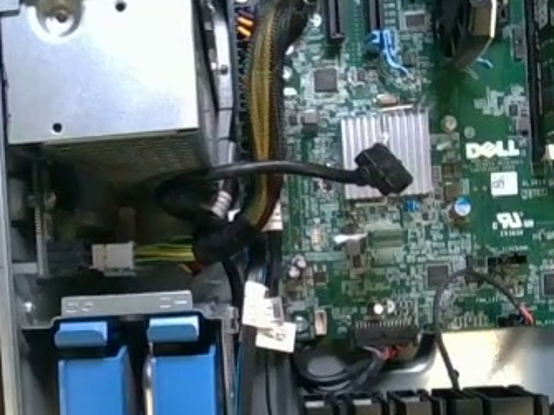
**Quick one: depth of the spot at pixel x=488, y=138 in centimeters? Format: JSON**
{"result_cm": 36.7}

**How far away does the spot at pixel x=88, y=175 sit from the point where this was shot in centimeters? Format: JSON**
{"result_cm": 26.1}

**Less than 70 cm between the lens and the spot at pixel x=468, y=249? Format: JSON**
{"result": true}

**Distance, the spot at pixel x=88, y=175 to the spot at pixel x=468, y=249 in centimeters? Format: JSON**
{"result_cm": 20.5}

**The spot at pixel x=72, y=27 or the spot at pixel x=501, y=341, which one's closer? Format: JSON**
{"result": "spot at pixel x=72, y=27"}

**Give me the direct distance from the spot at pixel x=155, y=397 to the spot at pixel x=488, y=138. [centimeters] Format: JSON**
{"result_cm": 23.7}

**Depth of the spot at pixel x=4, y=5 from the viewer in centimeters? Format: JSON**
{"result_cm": 20.9}

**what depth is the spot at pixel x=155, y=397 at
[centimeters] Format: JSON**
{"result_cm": 21.0}

